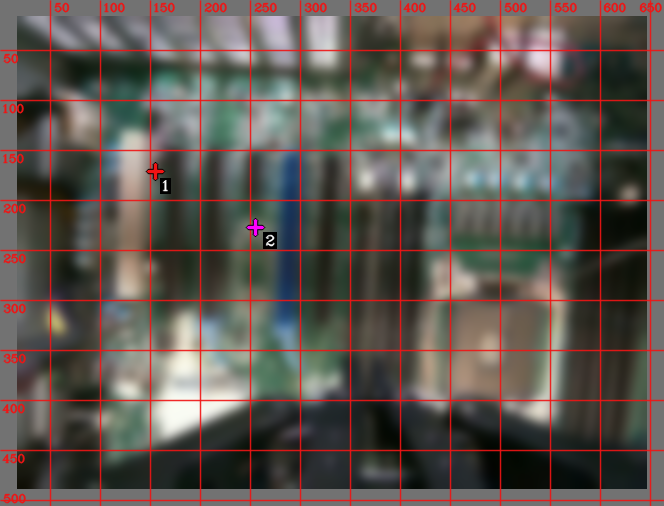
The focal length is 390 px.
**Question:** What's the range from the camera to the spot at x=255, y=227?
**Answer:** 210 millimetres

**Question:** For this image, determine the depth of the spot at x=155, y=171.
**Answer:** 206 millimetres

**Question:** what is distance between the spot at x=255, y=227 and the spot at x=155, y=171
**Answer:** 60 millimetres

